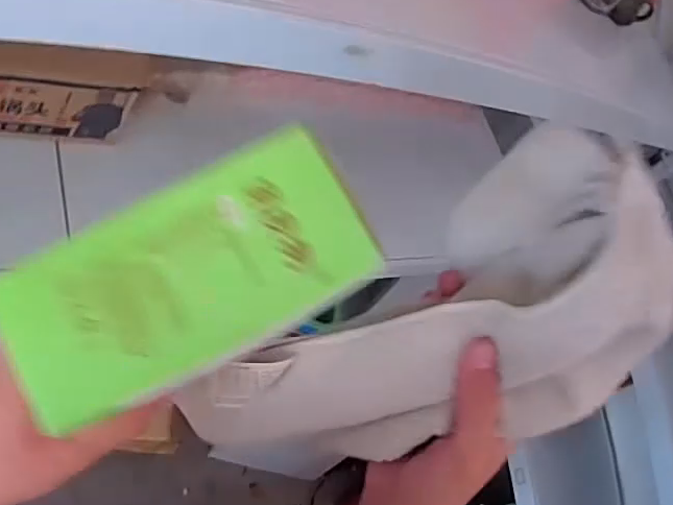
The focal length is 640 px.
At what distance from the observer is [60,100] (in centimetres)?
64.0

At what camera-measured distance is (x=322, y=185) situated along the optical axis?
0.694 ft

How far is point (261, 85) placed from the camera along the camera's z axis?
0.913 m

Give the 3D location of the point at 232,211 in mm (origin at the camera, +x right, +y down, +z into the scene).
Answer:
(-33, -13, 199)

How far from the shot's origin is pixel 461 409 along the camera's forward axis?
325mm

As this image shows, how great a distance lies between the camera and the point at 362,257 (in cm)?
21.4

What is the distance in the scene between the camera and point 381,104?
97.5 cm

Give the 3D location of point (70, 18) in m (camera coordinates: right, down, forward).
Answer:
(-0.145, -0.135, 0.324)

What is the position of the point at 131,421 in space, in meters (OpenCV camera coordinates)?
(-0.091, 0.079, 0.279)

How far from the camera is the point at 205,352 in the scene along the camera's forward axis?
191 mm

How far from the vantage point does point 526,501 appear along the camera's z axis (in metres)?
1.369

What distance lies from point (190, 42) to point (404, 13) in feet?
1.134

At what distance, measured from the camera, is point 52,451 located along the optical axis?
0.867ft
